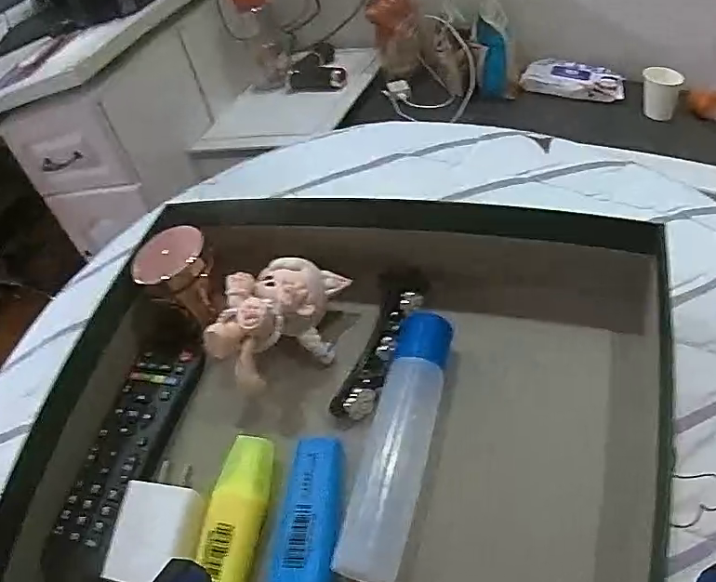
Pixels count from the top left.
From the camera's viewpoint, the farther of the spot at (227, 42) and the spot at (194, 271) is the spot at (227, 42).
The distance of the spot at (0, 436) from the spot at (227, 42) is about 1034 mm.
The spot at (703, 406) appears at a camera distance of 229 mm.
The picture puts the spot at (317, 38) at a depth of 1219 mm.
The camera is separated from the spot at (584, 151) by 379 mm.
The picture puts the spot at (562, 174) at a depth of 364 mm.
